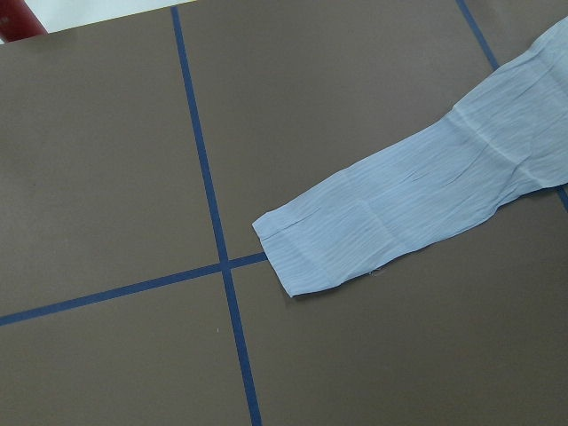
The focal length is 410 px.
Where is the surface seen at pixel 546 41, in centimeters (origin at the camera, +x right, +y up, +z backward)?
(35.4, 23.6, -55.5)

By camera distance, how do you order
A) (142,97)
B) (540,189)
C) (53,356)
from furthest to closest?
(142,97) > (540,189) > (53,356)

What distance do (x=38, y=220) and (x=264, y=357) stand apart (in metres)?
0.31

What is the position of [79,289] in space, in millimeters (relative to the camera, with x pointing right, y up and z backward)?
(-230, -83, -462)

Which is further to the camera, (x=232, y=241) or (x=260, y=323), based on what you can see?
(x=232, y=241)

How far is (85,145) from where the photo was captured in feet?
1.73

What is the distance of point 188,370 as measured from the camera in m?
0.43

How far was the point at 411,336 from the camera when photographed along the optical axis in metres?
0.43

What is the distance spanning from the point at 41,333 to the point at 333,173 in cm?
37.3

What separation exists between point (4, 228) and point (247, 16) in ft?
1.38

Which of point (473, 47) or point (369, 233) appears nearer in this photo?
point (369, 233)

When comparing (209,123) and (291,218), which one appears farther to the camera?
(209,123)

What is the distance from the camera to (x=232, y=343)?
1.433 feet

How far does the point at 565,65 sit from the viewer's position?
54.2cm

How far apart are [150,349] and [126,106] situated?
31.1 centimetres

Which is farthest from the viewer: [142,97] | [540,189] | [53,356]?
[142,97]

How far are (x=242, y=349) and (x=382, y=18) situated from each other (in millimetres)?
478

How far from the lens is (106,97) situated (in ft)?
1.80

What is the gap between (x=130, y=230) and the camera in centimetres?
48.4

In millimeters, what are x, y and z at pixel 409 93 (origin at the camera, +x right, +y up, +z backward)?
(162, 158, -535)

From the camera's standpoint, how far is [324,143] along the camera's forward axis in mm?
514

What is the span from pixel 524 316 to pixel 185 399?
0.36 metres

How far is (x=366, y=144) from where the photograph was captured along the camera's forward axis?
512 mm
